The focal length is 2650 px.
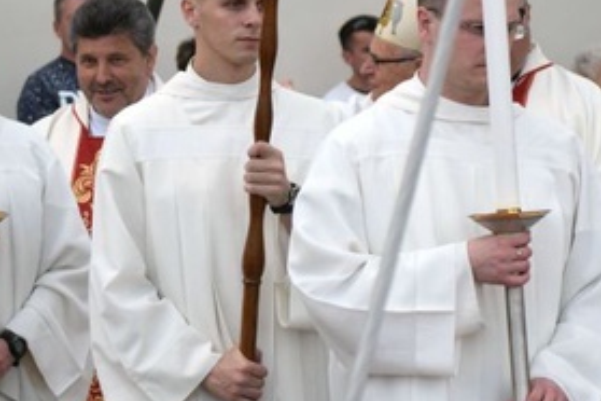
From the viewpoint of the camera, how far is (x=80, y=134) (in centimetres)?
778

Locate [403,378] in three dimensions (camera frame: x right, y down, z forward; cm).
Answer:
(23, 39, 577)

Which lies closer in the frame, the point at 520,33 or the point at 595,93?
the point at 520,33

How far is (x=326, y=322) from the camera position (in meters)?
5.80

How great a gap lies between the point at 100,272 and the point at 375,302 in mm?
3178

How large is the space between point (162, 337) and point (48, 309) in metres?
0.43

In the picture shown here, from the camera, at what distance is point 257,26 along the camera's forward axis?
21.9ft

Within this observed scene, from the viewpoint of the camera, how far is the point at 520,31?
607cm

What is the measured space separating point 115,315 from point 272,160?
0.57 meters

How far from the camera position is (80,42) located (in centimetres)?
760

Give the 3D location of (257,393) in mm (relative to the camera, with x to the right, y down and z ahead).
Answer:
(-104, 467, 6407)

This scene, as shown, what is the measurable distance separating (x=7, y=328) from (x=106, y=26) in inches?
48.0

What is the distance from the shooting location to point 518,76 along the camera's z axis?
7288 mm

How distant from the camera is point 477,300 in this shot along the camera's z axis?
18.8 feet

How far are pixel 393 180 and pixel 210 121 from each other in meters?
0.86

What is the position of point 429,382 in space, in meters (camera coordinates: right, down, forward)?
(0.28, 0.40, 5.74)

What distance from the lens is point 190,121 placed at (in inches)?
261

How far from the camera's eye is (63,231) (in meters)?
6.87

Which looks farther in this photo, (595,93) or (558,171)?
(595,93)

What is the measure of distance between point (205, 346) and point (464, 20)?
1176 millimetres
